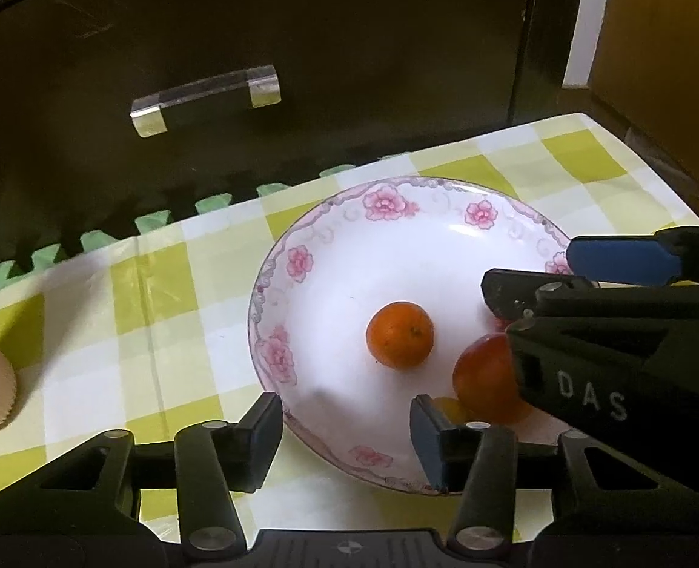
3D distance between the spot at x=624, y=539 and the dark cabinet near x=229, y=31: 0.275 meters
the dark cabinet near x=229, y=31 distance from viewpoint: 0.224 meters
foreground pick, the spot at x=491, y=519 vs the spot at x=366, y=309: the spot at x=491, y=519
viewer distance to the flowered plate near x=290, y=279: 0.237 meters
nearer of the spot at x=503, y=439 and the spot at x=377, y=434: the spot at x=503, y=439
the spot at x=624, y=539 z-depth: 0.051 meters
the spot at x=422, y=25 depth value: 0.253 meters
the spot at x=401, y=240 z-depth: 0.265 meters
